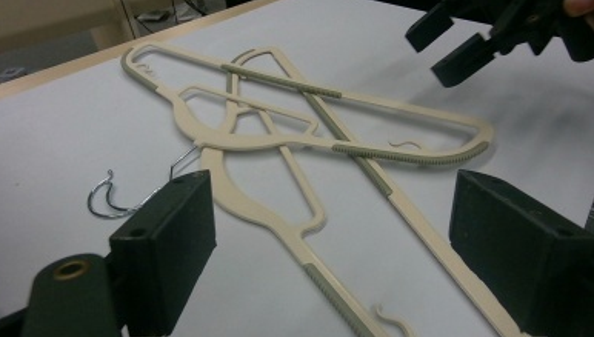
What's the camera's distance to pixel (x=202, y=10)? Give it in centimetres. 178.6 cm
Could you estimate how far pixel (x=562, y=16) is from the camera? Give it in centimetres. 25.0 cm
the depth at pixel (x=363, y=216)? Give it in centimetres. 22.8 cm
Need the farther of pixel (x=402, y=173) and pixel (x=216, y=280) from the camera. pixel (x=402, y=173)
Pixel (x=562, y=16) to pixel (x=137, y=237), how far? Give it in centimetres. 32.7 cm
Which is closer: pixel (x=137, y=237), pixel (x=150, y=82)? pixel (x=137, y=237)
